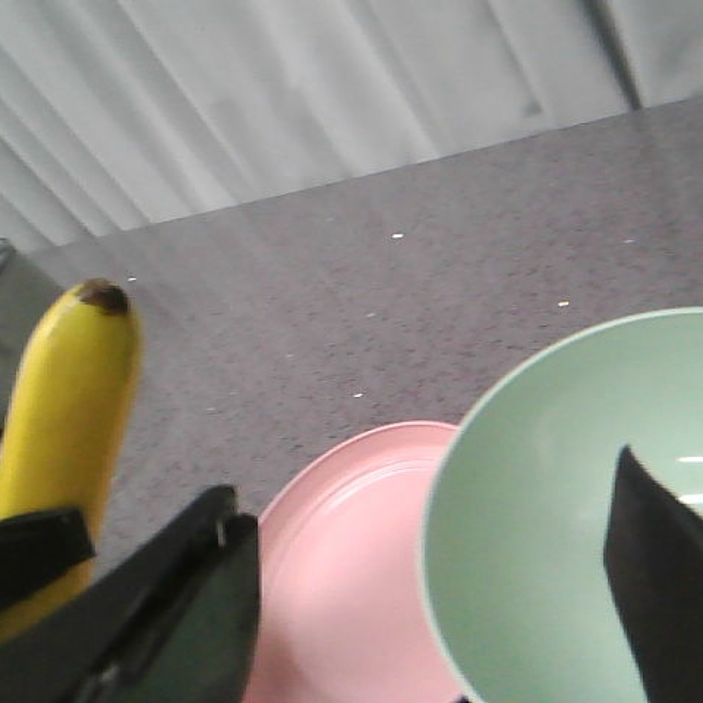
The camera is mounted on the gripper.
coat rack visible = No.
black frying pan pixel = No black frying pan in this image.
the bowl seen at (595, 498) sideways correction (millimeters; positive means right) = +88
